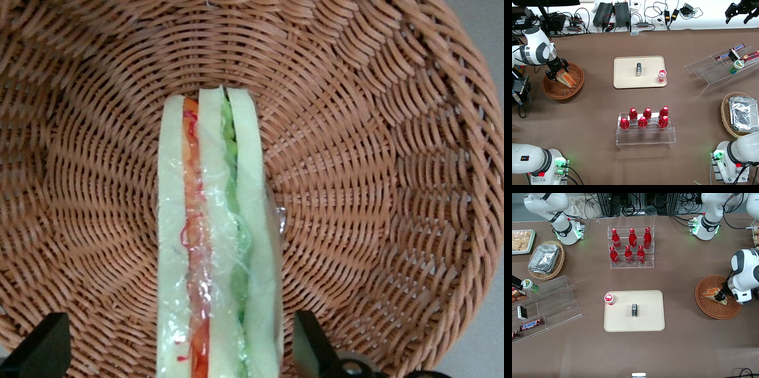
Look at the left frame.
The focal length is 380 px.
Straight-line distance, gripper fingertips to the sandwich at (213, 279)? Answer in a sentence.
Measured at the fingertips, my distance to the sandwich at (213, 279) is 2.4 cm.
